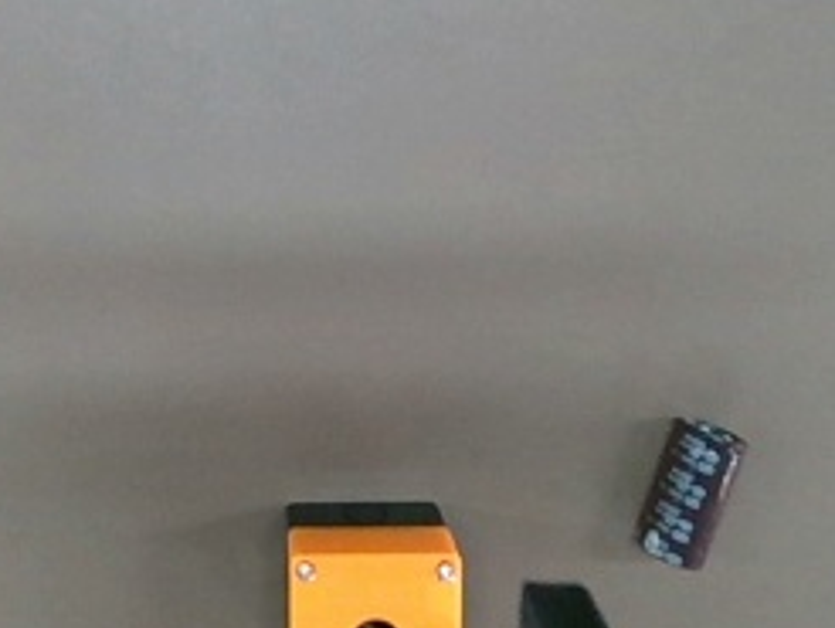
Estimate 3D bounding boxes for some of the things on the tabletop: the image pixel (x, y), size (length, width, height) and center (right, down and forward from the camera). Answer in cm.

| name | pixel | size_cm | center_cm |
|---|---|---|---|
| black cylindrical capacitor | [680, 514] | [6.2, 2.6, 3.2] | [11.8, 7.5, 62.8] |

